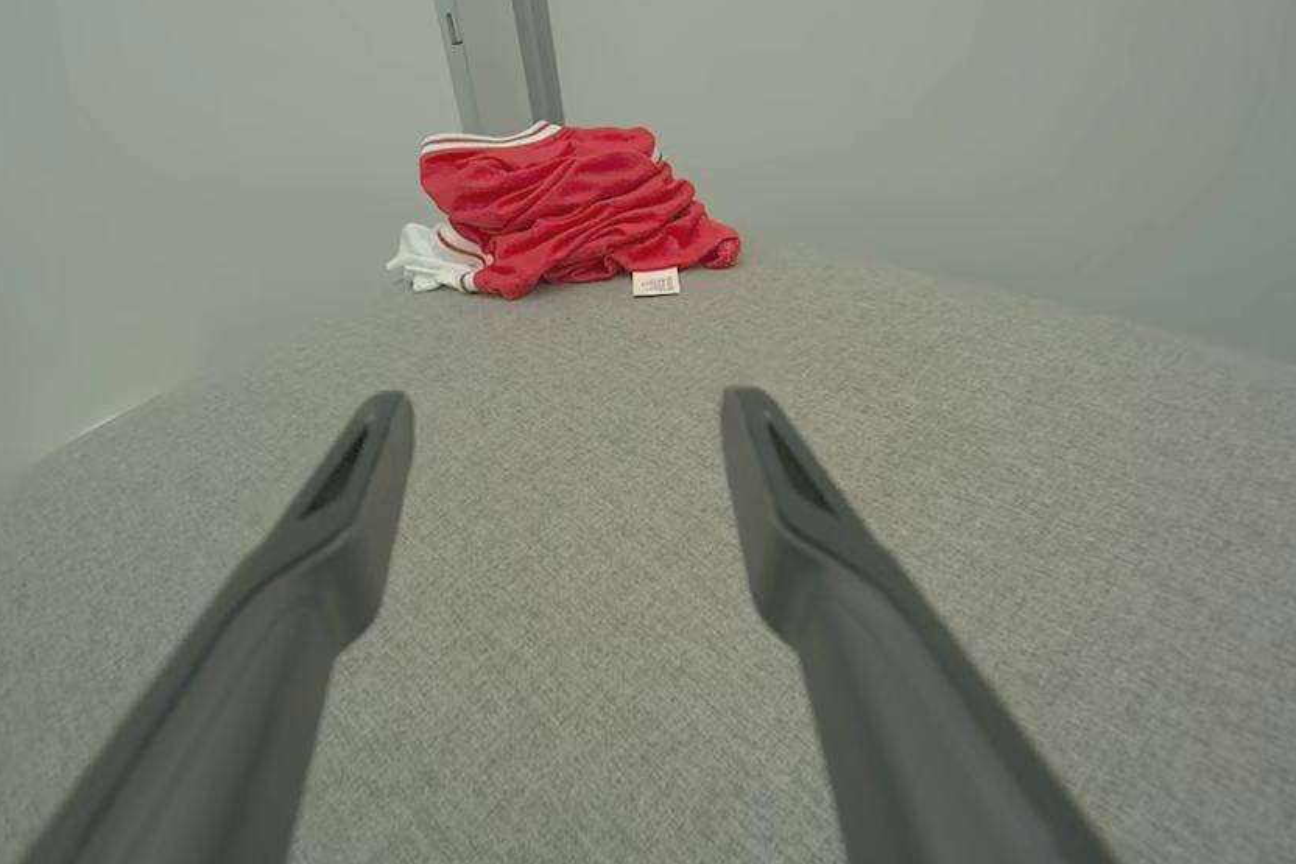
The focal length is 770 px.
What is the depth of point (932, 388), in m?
0.31
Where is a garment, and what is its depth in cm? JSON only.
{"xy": [563, 201], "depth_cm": 44.2}
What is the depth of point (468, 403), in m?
0.36
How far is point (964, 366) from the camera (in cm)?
31.8
